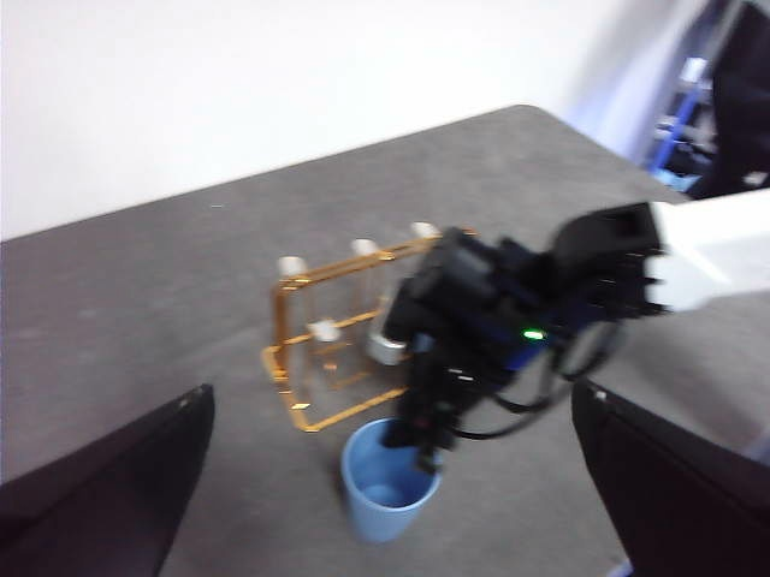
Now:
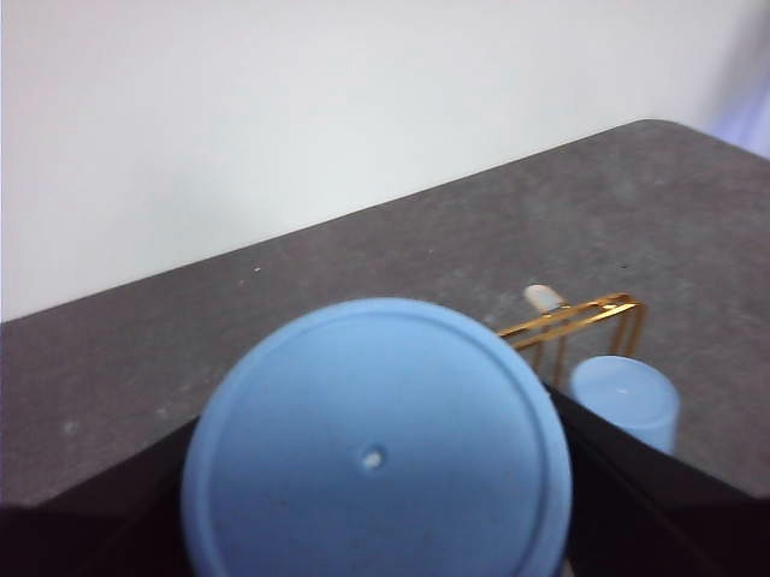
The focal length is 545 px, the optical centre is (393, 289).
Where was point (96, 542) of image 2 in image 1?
on the gripper
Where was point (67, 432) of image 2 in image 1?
[87, 316]
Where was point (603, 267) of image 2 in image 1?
[473, 216]
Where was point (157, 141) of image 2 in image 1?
[143, 100]
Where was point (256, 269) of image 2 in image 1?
[217, 206]
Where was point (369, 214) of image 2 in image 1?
[304, 167]
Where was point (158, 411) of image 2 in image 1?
[154, 303]
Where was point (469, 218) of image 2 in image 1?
[381, 174]
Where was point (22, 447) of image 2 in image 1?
[53, 326]
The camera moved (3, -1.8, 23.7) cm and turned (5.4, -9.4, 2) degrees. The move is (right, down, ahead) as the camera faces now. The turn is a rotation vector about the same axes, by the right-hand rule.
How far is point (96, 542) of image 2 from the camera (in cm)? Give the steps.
Match in image 1: it moves with the camera, so can't triangulate
Estimated depth: about 6.9 cm
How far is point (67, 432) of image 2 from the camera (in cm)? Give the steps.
Match in image 1: (87, 316)
Lens distortion: small
Corrected for the turn = (87, 316) rotated by (-5.4, 9.4, -2) degrees = (195, 373)
Shift in x = 195 - 67 = 128 px
Pixels from centre = 195 - 393 = -198 px
Depth = (focal length * move right - pixels from centre * move ahead) / shift = (545 * 3 - (-198) * 23.7) / 128 = (1635 - (-4692.6)) / 128 = 6327.6 / 128 = 49.4 cm
